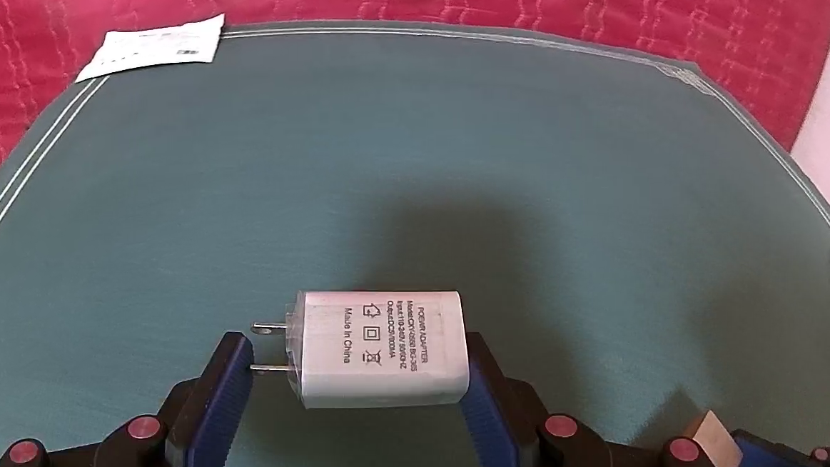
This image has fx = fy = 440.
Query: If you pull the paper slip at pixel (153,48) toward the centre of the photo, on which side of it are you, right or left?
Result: right
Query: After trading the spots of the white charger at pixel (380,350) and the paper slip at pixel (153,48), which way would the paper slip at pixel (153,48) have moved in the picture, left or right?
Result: right
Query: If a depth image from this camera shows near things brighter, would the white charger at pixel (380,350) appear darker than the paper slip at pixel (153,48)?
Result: no
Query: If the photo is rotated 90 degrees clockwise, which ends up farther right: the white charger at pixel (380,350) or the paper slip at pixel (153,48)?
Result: the paper slip
